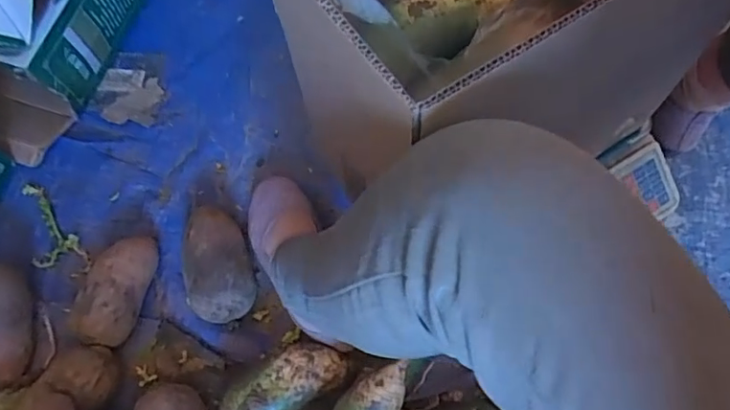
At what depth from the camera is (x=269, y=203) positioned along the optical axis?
0.685 meters

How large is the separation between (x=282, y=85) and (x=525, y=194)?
1.941ft

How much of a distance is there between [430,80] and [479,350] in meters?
0.212

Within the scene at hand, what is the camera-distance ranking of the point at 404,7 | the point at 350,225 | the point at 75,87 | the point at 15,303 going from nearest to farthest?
1. the point at 350,225
2. the point at 404,7
3. the point at 15,303
4. the point at 75,87

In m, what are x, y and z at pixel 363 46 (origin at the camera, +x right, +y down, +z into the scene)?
(-0.001, -0.084, 0.296)

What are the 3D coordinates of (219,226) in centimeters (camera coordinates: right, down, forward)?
(-16.9, 2.5, 65.1)

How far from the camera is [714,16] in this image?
17.43 inches

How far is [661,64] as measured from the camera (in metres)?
0.476

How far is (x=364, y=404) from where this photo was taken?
536 millimetres

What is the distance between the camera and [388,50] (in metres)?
0.383

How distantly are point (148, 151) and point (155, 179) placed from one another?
42mm

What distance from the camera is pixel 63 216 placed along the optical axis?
705 millimetres

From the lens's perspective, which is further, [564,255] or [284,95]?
[284,95]

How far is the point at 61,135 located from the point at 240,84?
9.52 inches

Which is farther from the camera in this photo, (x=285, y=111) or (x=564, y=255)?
(x=285, y=111)

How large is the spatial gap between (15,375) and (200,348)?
0.664ft

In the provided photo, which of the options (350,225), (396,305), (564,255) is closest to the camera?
(564,255)

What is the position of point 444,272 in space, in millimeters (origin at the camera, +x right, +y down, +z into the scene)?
(36, 31, 254)

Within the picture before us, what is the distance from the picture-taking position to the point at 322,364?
1.990 ft

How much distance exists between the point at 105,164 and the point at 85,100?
10.3cm

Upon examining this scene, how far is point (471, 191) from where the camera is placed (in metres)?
0.243

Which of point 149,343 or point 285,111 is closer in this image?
point 149,343

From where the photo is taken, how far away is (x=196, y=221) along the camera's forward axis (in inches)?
26.00
